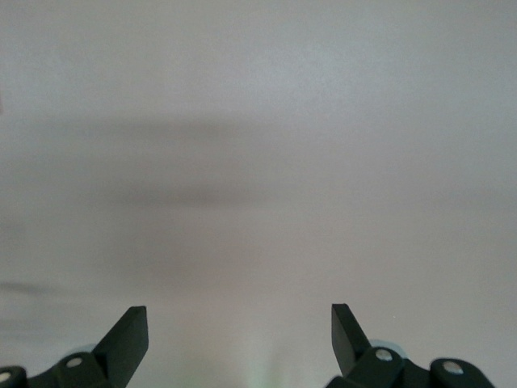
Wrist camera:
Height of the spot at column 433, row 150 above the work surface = 0 mm
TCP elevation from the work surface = 368 mm
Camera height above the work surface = 509 mm
